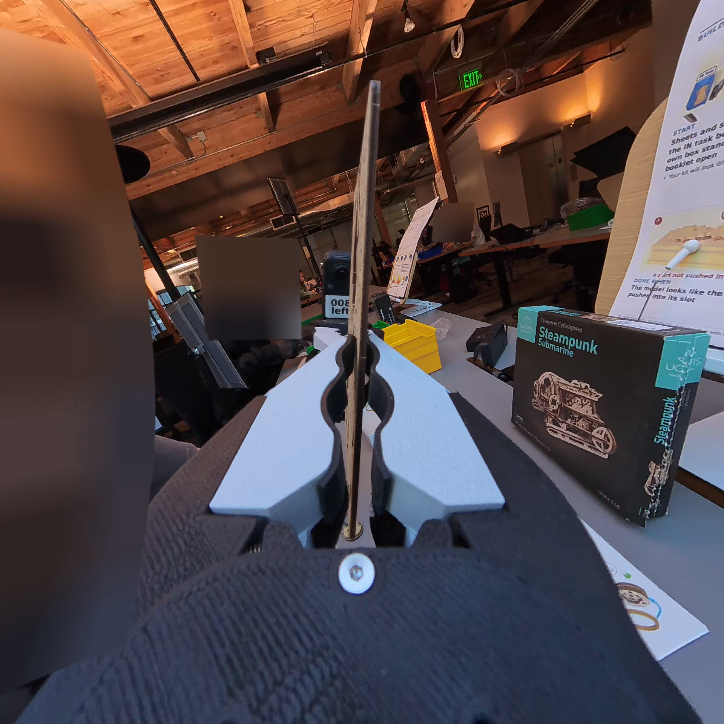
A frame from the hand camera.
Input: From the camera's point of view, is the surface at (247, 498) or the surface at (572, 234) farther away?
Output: The surface at (572, 234).
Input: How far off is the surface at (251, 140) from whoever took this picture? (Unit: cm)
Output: 448.9 centimeters.
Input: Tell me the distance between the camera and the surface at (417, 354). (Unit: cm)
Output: 71.0 centimeters.
